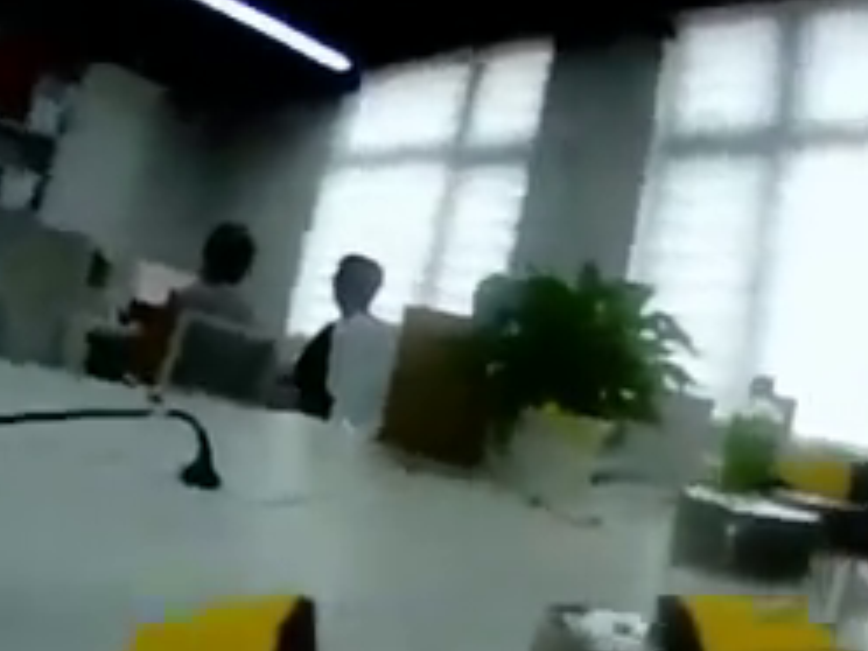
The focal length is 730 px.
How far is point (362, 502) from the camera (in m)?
0.711
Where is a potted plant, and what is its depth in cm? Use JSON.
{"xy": [579, 348], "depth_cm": 113.3}
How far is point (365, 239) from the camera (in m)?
4.191
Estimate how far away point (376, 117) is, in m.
4.425
